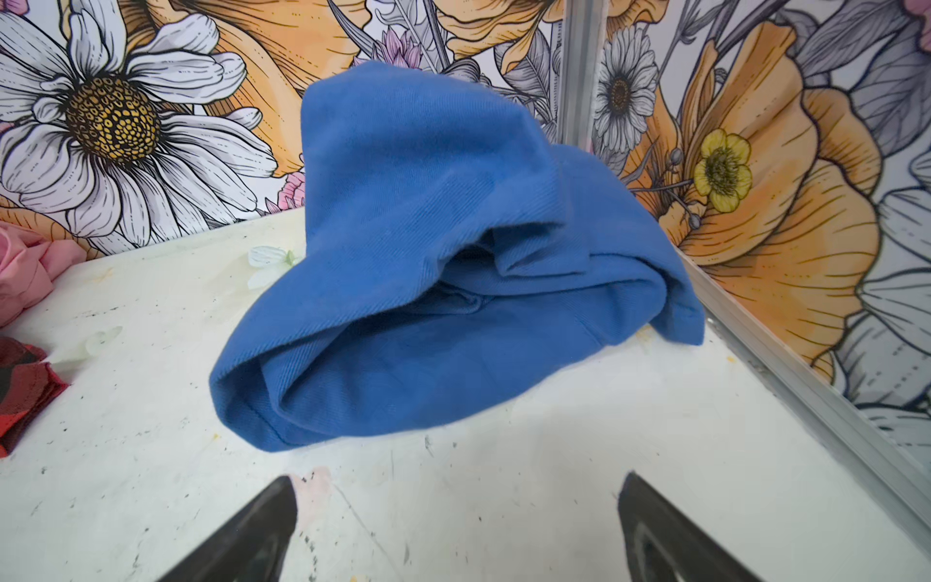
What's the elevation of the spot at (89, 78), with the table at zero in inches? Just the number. 6.5
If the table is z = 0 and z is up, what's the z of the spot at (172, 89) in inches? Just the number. 5.6
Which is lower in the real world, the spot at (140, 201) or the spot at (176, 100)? spot at (140, 201)
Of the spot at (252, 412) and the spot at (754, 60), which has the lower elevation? spot at (252, 412)
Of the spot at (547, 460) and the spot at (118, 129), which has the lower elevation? spot at (547, 460)
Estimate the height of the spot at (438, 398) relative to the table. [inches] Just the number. 1.1
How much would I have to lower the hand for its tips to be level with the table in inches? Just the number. 3.8
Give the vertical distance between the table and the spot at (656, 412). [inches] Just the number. 0.0
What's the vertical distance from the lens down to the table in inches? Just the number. 7.8
